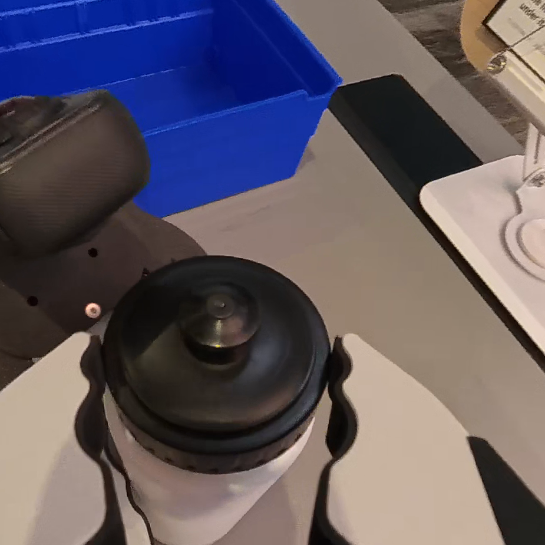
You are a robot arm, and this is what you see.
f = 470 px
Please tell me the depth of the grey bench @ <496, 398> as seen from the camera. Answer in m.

Measured from the camera, the grey bench @ <496, 398> is 0.389 meters away.

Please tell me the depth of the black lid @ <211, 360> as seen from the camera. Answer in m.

Measured from the camera, the black lid @ <211, 360> is 0.120 meters away.

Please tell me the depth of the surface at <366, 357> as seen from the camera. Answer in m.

Measured from the camera, the surface at <366, 357> is 0.117 meters away.

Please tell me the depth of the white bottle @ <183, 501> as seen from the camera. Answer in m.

Measured from the camera, the white bottle @ <183, 501> is 0.147 meters away.

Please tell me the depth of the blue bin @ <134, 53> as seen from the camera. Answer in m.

Measured from the camera, the blue bin @ <134, 53> is 0.521 meters away.

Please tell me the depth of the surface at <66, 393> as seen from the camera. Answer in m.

Measured from the camera, the surface at <66, 393> is 0.095 meters away.

